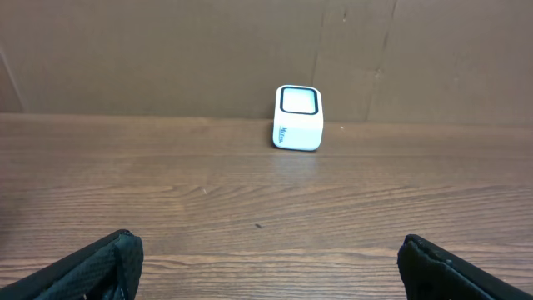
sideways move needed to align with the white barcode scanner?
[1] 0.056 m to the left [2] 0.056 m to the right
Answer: [2]
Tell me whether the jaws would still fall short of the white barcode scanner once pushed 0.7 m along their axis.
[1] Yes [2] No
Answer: [2]
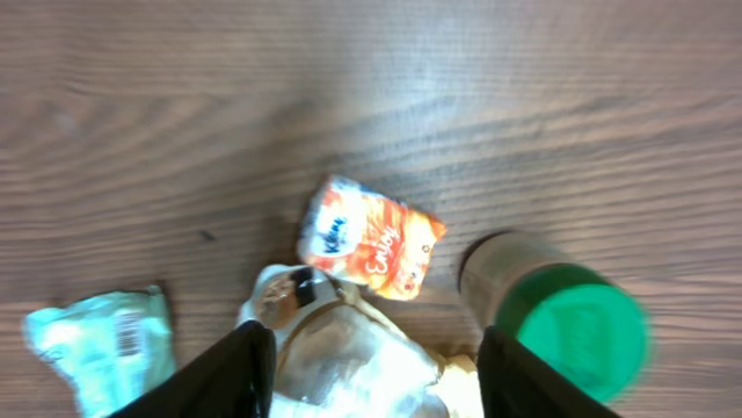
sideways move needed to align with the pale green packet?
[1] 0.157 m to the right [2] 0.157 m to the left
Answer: [2]
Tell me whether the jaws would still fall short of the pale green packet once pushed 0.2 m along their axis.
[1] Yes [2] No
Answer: [2]
